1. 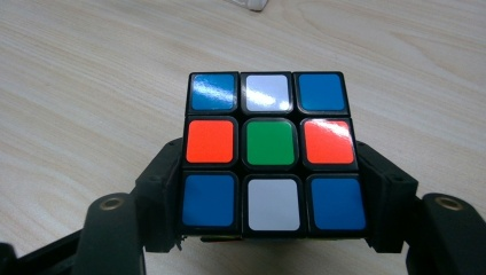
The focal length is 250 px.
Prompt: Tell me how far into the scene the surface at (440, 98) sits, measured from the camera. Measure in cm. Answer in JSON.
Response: {"result_cm": 15.3}

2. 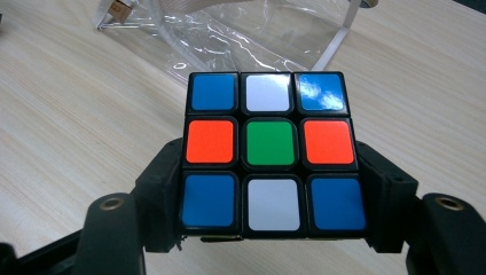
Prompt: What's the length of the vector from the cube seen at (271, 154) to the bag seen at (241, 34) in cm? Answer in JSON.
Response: {"result_cm": 24.8}

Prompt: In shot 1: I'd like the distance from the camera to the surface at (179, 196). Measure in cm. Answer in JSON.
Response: {"result_cm": 7.9}

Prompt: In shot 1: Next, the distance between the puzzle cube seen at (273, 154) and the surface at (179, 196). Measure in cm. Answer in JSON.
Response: {"result_cm": 3.3}

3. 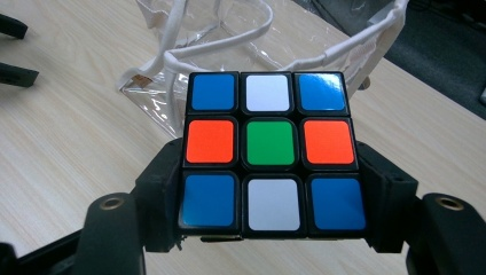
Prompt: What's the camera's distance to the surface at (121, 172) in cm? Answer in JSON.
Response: {"result_cm": 27.6}

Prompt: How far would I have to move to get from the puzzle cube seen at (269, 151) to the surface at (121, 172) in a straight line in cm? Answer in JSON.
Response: {"result_cm": 24.3}

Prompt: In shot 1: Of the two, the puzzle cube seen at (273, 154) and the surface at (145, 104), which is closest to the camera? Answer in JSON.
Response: {"result": "puzzle cube seen at (273, 154)"}

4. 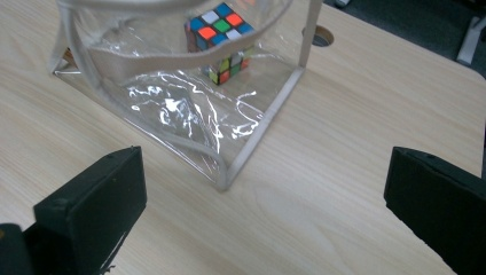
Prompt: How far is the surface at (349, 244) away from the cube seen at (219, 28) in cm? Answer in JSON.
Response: {"result_cm": 25.4}

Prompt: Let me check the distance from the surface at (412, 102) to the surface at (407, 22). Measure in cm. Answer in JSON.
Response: {"result_cm": 146.7}

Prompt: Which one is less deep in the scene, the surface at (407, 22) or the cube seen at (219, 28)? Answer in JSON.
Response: {"result": "cube seen at (219, 28)"}

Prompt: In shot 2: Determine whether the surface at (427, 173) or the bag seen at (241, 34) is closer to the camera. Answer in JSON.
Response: {"result": "surface at (427, 173)"}

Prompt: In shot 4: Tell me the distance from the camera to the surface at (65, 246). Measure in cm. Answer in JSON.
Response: {"result_cm": 5.4}

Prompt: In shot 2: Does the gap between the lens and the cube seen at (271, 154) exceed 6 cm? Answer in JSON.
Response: {"result": true}

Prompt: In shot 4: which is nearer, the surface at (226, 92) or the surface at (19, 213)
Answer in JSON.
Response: {"result": "surface at (19, 213)"}

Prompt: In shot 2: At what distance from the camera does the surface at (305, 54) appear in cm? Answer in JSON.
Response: {"result_cm": 29.2}

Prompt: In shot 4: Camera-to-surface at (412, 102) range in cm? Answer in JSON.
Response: {"result_cm": 32.9}

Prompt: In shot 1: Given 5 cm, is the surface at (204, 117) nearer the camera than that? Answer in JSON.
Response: {"result": false}

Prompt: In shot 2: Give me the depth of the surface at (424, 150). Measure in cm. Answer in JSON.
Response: {"result_cm": 25.1}

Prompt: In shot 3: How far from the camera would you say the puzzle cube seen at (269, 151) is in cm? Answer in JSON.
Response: {"result_cm": 8.4}

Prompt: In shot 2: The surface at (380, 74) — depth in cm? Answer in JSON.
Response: {"result_cm": 29.1}

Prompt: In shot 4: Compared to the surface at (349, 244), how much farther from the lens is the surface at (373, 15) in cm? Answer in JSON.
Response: {"result_cm": 119.8}

